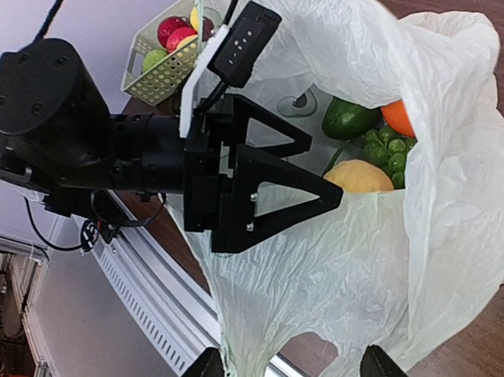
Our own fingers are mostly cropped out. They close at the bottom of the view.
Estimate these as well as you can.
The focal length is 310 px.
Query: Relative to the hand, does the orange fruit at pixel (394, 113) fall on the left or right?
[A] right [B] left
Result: [A]
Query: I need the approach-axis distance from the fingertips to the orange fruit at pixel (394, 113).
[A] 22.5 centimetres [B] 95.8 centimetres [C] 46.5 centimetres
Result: [A]
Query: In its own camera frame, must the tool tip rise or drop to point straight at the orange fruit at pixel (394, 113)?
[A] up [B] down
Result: [A]
